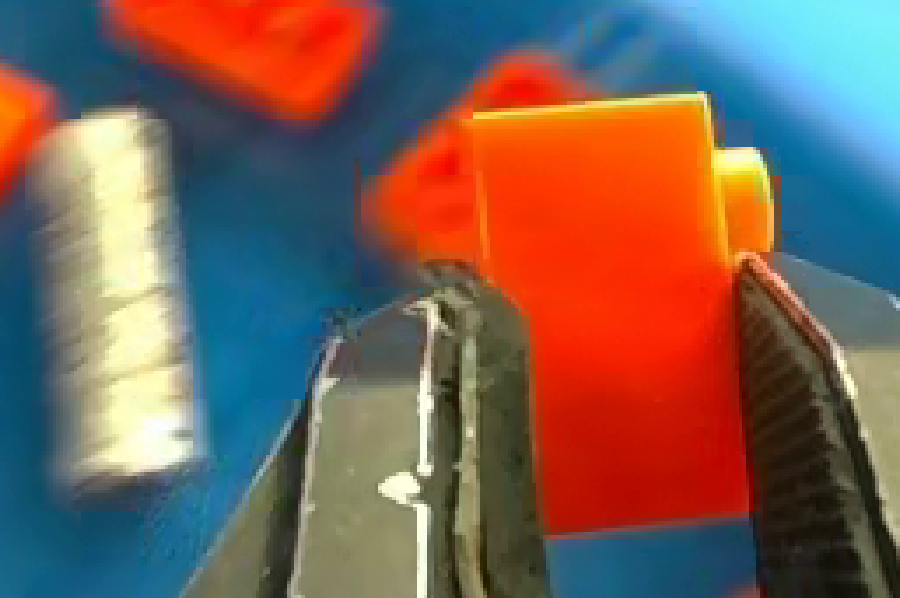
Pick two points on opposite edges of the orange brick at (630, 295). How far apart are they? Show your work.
Physical span: about 3.1 cm
Opposite edges: (613, 98), (650, 526)
Span in the image = sqrt((650 - 613)^2 + (526 - 98)^2) = 430 px
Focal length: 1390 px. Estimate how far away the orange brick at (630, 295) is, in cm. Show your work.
Depth = focal length * physical span / span in the image = 1390 * 3.1 / 430 = 10.0 cm
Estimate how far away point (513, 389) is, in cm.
7.8
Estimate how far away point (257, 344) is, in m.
0.17
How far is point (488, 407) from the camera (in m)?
0.08
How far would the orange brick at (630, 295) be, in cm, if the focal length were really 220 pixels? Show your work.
Depth = focal length * physical span / span in the image = 220 * 3.1 / 430 = 1.6 cm
